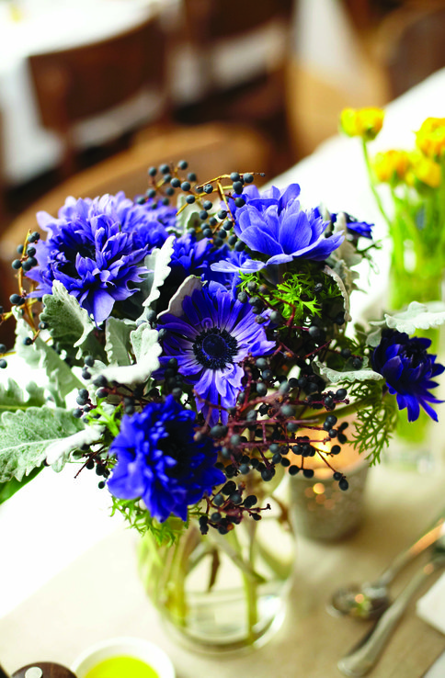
Prompt: Compared to 3.7 cm, is the mercury glass votive holder wider?
[A] No
[B] Yes
Response: B

Prompt: Does the clear glass vase at pixel (223, 580) measure wider than 8 cm across?
[A] Yes
[B] No
Response: A

Prompt: Could you tell me how far apart the clear glass vase at pixel (223, 580) and the mercury glass votive holder at pixel (328, 497) really are?
[A] 14.8 cm
[B] 9.8 cm
[C] 6.5 cm
Response: B

